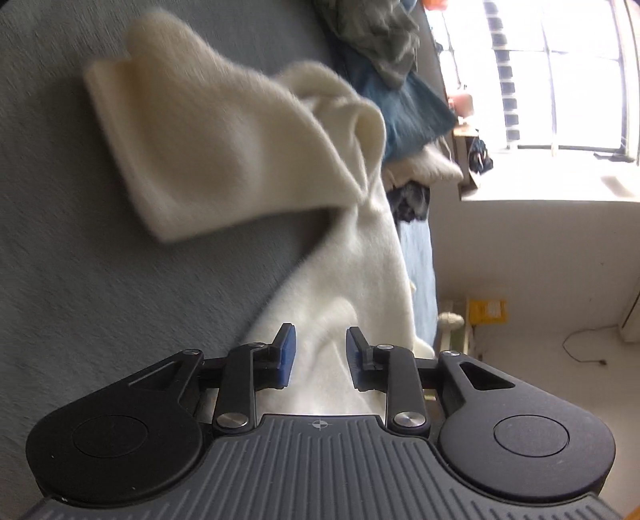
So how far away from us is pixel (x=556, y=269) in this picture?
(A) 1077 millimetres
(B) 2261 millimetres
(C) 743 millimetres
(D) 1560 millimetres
D
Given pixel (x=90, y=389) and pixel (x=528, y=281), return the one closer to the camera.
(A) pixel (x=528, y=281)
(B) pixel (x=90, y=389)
B
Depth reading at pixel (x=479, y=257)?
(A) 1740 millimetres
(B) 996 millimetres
A
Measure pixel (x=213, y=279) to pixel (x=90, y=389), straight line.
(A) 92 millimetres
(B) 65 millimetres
A
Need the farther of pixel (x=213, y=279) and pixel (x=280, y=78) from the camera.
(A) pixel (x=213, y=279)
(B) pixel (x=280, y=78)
B
